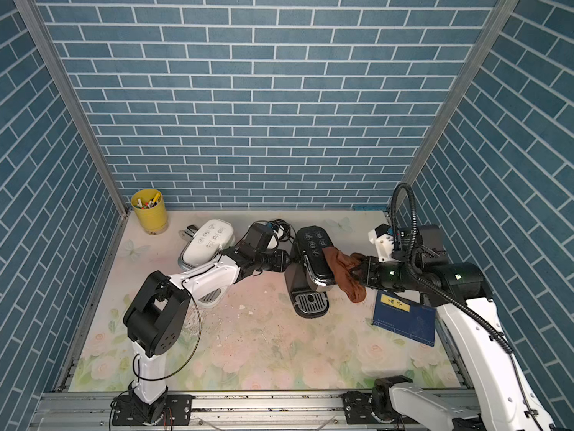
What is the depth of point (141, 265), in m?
1.064
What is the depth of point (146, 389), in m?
0.603
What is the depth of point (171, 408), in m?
0.747
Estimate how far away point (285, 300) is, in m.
0.958
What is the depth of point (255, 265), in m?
0.711
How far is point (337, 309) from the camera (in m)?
0.946
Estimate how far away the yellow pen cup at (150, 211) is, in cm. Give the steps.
Opposite edges: (144, 188), (157, 234)
Actual span ≈ 18.4 cm
Span in the image = √((157 − 144)² + (234 − 188)²) = 48 px
Focal length ≈ 280 px
Distance from the camera = focal length × actual span / span in the image = 280 × 18.4 / 48 = 107.3 cm
